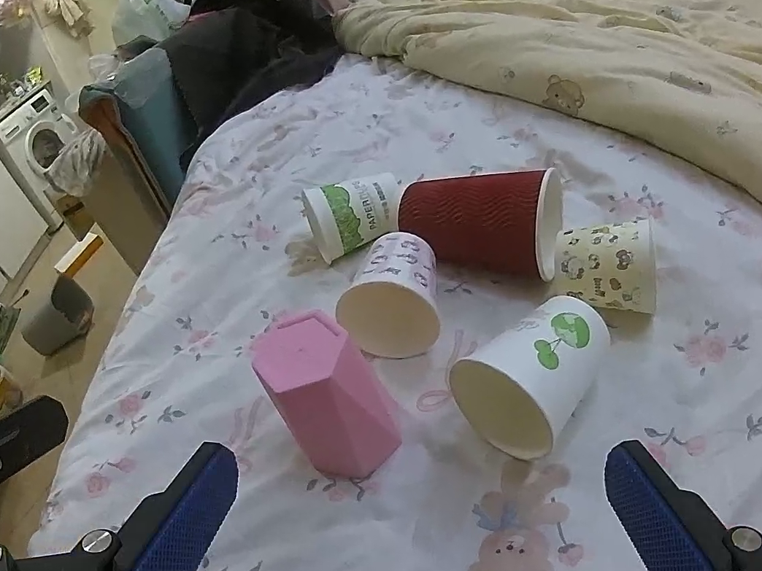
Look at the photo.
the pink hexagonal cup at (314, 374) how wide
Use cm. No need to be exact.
5 centimeters
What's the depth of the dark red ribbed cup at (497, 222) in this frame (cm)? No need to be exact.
31 centimeters
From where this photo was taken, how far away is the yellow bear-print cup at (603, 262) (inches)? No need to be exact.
11 inches
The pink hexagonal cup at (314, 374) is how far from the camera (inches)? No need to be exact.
8 inches
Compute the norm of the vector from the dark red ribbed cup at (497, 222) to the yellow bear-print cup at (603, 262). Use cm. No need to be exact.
8 centimeters
